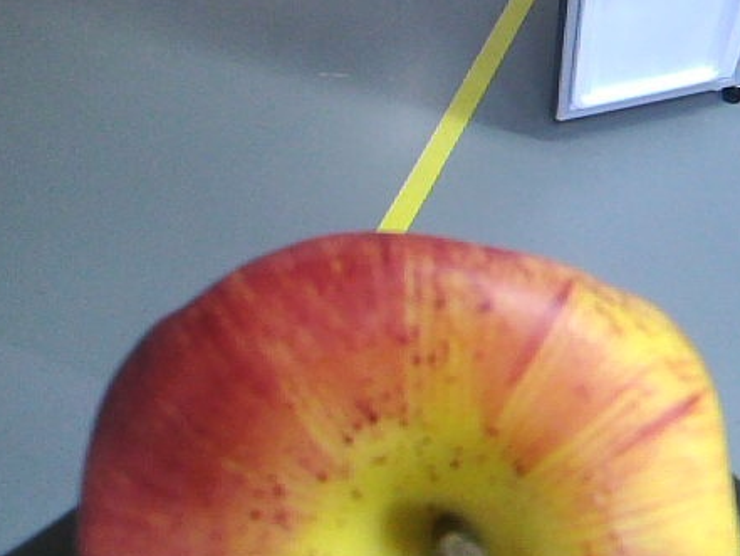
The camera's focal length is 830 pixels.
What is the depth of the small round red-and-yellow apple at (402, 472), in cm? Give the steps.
Physical size ≈ 6.8 cm
Opposite edges: (86, 472), (729, 472)
Size in pixels = 729 - 86 = 643 px
Distance = focal length × physical size / size in pixels = 830 × 6.8 / 643 = 8.8 cm
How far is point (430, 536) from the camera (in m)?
0.091
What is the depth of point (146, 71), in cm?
185.2
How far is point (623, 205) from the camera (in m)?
1.541
